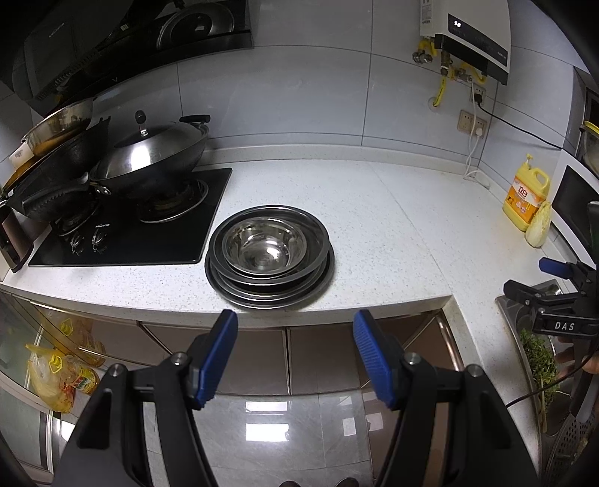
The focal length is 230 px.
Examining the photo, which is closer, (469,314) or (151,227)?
(469,314)

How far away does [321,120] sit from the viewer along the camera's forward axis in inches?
25.06

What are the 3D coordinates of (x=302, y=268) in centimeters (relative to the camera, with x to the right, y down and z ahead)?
(0.8, 2.2, 31.7)

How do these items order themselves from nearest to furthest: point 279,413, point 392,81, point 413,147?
1. point 392,81
2. point 413,147
3. point 279,413

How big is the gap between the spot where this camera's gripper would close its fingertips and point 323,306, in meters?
0.197

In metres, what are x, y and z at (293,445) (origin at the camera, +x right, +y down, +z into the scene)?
(-0.013, 0.823, 0.718)

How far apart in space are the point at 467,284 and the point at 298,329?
326 millimetres

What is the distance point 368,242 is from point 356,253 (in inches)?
1.74

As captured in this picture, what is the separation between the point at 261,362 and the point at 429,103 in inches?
37.52

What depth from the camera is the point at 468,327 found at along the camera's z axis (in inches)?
10.93

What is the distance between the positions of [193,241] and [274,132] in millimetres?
456

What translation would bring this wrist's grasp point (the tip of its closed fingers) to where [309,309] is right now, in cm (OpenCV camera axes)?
(1.7, 4.6, 18.4)

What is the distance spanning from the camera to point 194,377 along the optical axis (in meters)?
0.065

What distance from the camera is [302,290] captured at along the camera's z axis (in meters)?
0.311

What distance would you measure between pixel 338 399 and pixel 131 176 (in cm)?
108.8

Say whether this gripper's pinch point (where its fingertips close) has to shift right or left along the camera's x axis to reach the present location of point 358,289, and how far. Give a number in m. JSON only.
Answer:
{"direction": "right", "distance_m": 0.095}

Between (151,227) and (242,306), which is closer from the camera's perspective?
(242,306)

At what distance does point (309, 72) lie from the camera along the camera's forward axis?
1.720 feet

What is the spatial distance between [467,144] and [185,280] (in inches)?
41.61

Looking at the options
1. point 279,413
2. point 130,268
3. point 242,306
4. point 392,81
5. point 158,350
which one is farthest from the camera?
point 279,413

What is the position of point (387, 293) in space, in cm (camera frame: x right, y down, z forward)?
(14.0, 6.5, 33.4)

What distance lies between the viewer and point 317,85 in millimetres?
556

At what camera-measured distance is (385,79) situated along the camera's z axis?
0.533m

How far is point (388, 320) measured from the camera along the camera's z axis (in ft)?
1.202

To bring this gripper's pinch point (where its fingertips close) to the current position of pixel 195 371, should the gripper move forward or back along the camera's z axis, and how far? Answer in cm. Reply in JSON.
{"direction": "back", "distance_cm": 6.4}

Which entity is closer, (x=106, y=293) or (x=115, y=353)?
(x=106, y=293)

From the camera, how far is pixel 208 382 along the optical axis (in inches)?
2.69
